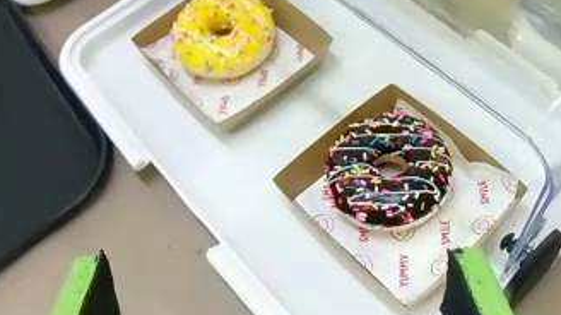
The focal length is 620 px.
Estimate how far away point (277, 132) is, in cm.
51.5
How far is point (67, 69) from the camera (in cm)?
55.4
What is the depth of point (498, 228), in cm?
43.1
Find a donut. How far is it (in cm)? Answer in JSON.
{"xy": [395, 141], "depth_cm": 45.7}
